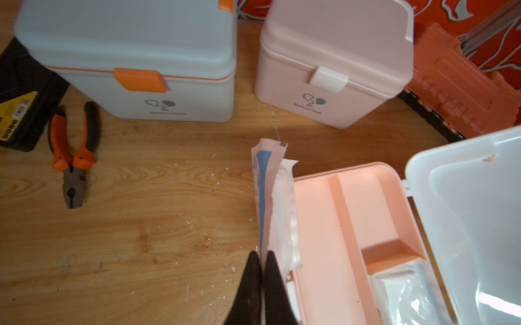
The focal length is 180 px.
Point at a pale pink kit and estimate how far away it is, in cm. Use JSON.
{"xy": [335, 42], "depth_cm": 23.2}
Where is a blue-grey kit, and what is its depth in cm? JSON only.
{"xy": [141, 42], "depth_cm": 18.6}
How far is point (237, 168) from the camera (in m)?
0.33
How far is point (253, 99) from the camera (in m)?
0.37
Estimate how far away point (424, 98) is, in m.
0.39
